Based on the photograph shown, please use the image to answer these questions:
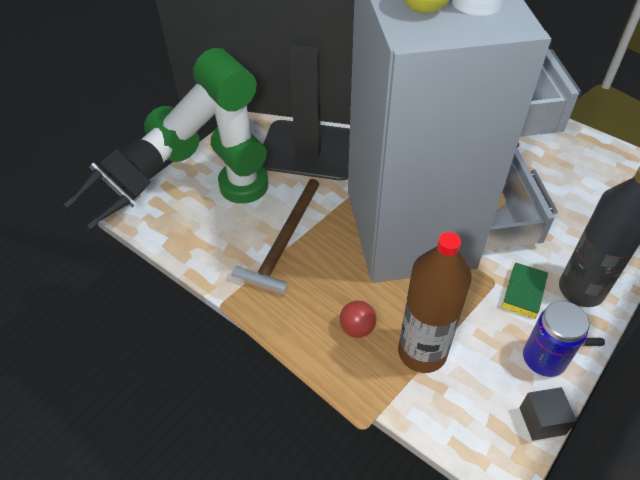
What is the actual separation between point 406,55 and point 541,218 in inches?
20.94

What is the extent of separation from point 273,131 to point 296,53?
0.289 m

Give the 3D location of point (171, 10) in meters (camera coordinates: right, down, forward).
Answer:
(-0.292, -0.452, 1.201)

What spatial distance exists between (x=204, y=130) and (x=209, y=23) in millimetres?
1535

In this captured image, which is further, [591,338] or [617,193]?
[591,338]

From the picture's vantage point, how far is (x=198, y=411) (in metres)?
1.885

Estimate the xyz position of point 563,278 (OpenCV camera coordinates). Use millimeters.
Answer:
(459, 73, 1150)

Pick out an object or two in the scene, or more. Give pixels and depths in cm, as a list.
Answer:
- hammer (278, 248): 120.4 cm
- bottle (434, 305): 89.5 cm

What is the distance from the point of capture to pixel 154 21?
128.85 inches

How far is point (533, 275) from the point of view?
1157mm

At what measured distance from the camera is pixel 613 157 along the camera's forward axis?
139.4 cm

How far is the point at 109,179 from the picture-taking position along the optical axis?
116.5cm

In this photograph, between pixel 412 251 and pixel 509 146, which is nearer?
pixel 509 146

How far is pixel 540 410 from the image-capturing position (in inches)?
37.61

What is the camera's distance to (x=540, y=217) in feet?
3.841

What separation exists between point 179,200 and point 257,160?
206 millimetres

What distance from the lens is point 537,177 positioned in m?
1.265
